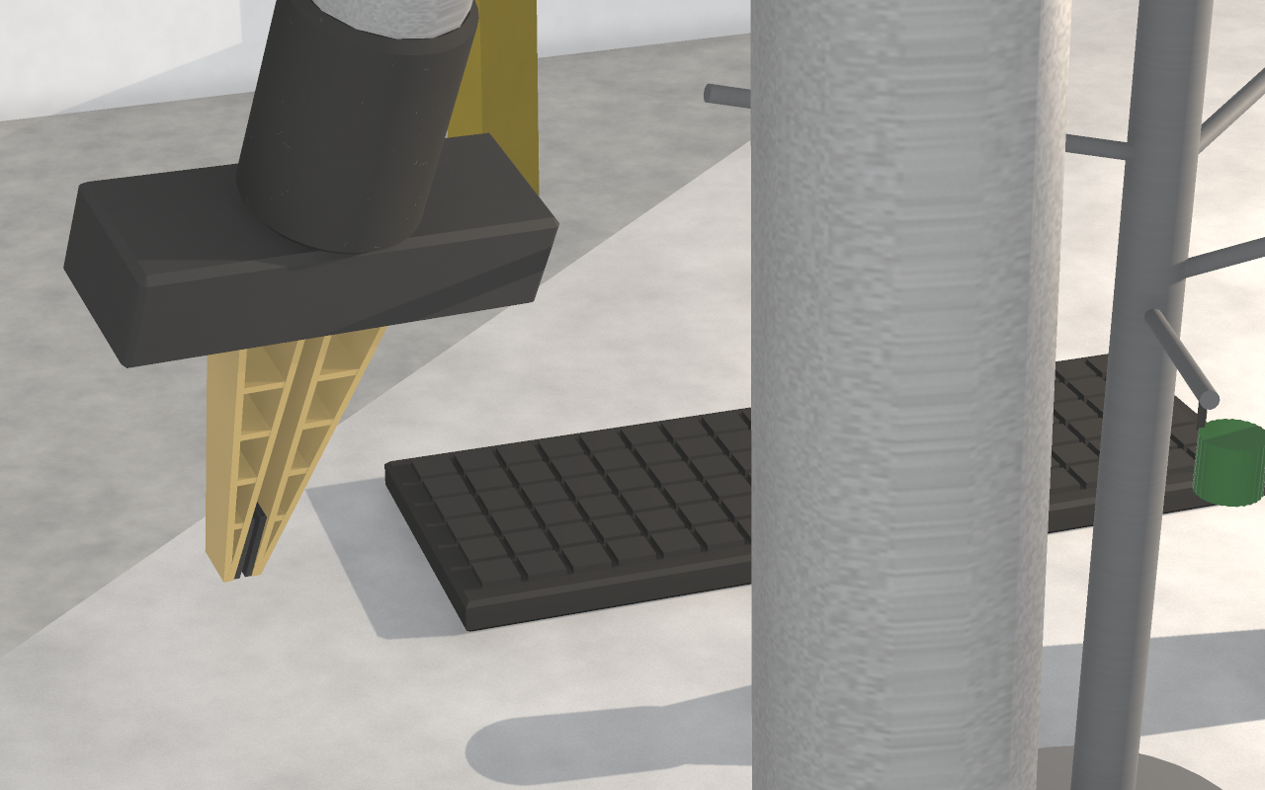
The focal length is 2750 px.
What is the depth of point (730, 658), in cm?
107.1
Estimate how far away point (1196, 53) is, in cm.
80.9
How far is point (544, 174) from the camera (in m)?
3.279
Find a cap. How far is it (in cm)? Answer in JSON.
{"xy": [1229, 462], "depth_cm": 75.5}
